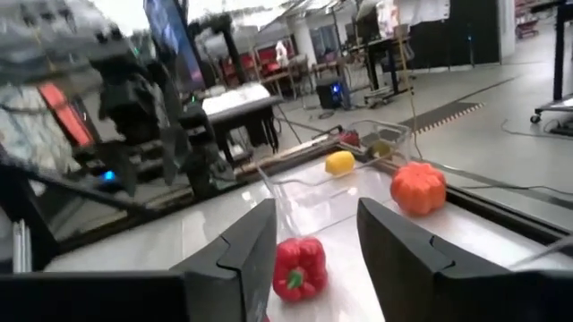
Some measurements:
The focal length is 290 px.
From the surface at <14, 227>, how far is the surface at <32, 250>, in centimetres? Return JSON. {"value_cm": 6}
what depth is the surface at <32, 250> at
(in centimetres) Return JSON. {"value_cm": 63}
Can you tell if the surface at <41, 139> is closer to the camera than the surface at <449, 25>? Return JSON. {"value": true}
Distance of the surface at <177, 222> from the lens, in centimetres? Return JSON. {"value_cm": 66}
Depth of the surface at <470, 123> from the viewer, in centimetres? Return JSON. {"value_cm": 330}
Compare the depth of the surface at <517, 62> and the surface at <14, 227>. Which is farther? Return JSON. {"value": "surface at <517, 62>"}
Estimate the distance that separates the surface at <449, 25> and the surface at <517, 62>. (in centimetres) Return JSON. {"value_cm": 136}
